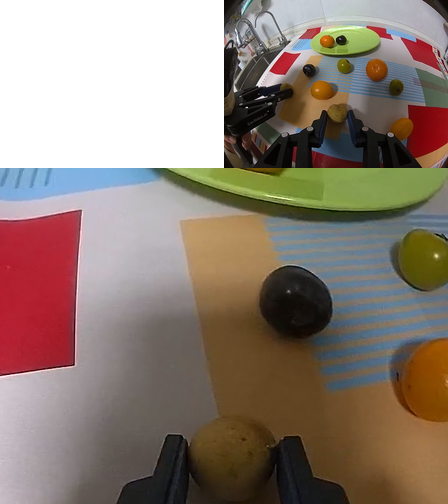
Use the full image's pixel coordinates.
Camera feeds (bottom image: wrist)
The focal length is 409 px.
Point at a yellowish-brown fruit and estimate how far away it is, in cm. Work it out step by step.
Position in the image: (231, 456)
Opposite edges: (225, 502), (236, 415)
Size in pixels = √((236 − 225)² + (502 − 415)²) = 88 px
Actual size ≈ 2.5 cm
Distance = focal length × actual size ÷ size in pixels = 409 × 2.5 ÷ 88 = 11.6 cm
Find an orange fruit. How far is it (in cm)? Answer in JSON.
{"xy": [444, 380], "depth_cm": 12.5}
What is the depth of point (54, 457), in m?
0.125
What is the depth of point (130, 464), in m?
0.126
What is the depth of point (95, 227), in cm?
18.7
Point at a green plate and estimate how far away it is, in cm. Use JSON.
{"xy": [370, 172], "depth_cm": 22.4}
